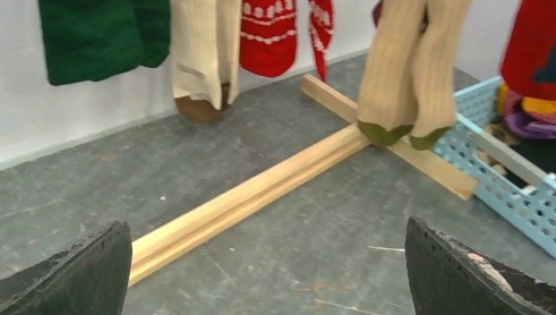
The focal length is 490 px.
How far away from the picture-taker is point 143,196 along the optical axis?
1.672 ft

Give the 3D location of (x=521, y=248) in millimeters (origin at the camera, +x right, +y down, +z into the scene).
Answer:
(258, 97, 515)

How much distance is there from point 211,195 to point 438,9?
0.959 feet

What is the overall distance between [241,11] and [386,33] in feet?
0.526

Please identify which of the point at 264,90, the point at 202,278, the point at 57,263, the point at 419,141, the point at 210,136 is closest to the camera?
the point at 57,263

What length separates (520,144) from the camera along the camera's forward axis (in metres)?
0.614

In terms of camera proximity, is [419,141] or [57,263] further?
[419,141]

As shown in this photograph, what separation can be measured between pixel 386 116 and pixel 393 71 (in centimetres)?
5.0

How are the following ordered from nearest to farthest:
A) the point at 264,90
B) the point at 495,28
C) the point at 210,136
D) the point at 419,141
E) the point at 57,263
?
the point at 57,263 → the point at 419,141 → the point at 210,136 → the point at 264,90 → the point at 495,28

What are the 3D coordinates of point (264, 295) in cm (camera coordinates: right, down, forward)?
(-1.2, 12.4, 43.6)

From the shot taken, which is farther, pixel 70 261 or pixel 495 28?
pixel 495 28

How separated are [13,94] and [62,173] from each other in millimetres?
96

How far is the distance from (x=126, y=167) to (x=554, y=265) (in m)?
0.465

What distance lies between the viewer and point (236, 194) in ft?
1.539

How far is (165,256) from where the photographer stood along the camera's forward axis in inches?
17.16

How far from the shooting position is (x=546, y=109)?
0.623 metres

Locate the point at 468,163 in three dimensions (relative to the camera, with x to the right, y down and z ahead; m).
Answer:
(0.217, 0.007, 0.559)

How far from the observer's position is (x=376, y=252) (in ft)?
1.603

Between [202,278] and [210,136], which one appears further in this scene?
[210,136]

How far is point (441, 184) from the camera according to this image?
579 mm

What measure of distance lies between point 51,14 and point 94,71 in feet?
0.213

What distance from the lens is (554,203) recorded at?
48.4 cm

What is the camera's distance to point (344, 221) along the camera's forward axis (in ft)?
1.694
